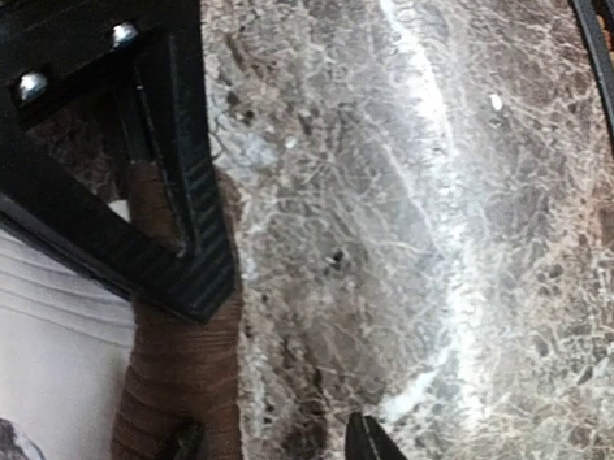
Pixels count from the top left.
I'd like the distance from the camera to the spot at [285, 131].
~12.3 cm.

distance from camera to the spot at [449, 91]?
~12.3 cm.

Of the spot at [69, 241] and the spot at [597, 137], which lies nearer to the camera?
The spot at [69, 241].

